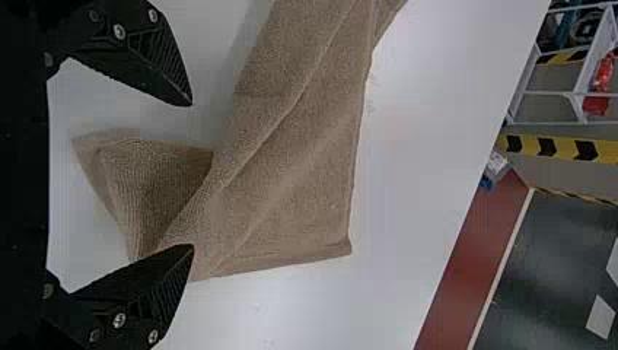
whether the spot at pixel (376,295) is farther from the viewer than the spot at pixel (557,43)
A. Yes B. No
B.

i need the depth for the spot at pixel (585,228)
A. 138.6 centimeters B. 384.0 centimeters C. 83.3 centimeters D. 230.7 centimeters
B.

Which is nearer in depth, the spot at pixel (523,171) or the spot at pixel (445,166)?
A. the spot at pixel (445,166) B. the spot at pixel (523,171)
A.

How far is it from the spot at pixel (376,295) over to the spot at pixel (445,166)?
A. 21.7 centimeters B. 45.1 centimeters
A.

